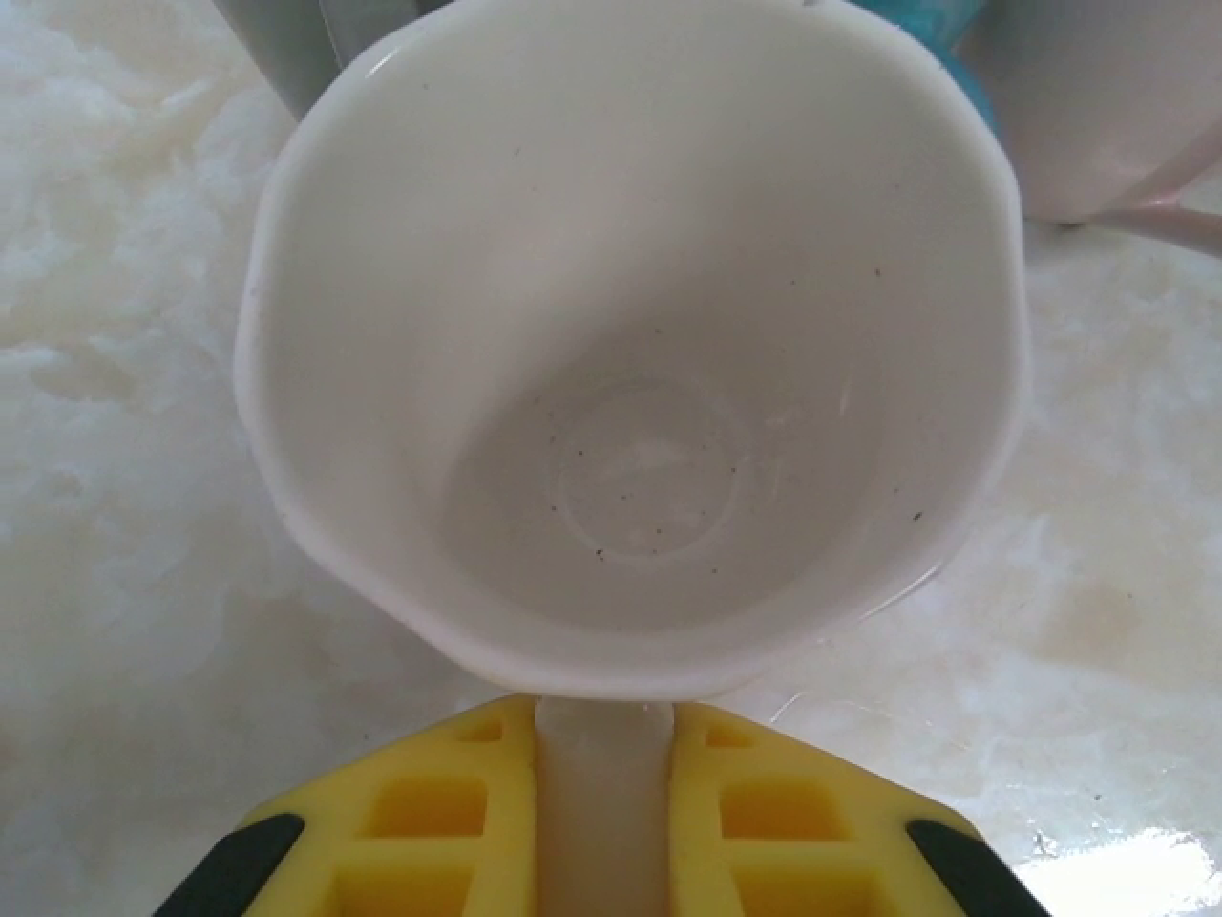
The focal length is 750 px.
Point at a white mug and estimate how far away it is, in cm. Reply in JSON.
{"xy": [632, 346], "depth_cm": 14.4}
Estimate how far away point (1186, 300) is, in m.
0.190
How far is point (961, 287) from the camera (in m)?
0.081
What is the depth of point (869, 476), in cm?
9.7
